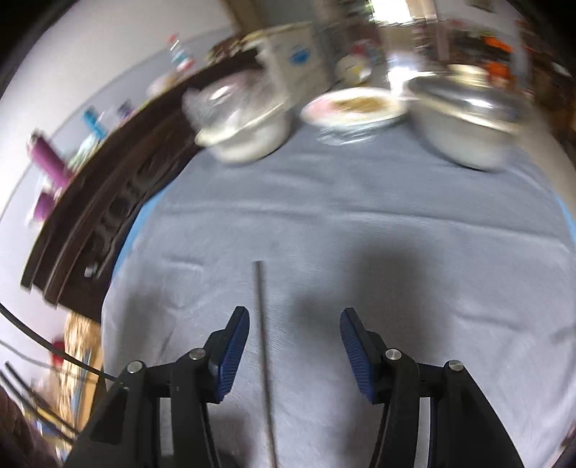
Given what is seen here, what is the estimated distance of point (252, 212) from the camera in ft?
0.996

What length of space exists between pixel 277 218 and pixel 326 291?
0.395 feet

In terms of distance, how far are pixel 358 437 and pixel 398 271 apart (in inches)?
6.27

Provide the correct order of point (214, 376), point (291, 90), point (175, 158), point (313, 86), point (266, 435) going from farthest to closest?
point (313, 86)
point (291, 90)
point (175, 158)
point (266, 435)
point (214, 376)

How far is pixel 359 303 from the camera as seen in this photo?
0.639 ft

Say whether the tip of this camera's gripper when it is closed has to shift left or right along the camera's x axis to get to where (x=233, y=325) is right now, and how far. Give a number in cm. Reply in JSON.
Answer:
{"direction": "left", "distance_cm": 2.9}

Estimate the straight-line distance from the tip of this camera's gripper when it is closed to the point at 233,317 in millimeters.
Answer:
39

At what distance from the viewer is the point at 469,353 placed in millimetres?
133

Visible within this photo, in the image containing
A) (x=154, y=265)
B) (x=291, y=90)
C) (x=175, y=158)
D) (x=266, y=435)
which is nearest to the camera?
(x=266, y=435)

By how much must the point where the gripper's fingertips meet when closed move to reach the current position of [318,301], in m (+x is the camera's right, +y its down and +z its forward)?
(0.024, 0.010, 0.080)

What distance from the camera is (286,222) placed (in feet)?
0.901

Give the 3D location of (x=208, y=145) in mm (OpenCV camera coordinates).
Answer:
(-151, -196, 348)

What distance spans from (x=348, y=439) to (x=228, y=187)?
38.8 cm

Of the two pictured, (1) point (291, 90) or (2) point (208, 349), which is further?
(1) point (291, 90)

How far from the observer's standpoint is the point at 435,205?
22.0 centimetres

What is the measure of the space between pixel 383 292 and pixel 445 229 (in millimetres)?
105

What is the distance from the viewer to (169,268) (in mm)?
302

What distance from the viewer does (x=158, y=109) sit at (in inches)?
14.83

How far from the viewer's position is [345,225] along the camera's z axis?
245 millimetres

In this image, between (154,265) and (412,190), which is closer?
(412,190)

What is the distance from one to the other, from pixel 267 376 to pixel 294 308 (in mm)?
72

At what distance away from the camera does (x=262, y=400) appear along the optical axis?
0.172 meters

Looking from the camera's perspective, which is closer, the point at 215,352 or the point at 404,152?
the point at 215,352

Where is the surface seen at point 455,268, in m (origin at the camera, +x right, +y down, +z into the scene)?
(0.164, 0.015, 0.177)

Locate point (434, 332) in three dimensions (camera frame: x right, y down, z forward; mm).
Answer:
(126, 69, 156)

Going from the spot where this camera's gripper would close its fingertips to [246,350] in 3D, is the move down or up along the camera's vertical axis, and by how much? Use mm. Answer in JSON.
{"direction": "down", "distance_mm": 60}

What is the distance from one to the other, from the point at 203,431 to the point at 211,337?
0.162 ft
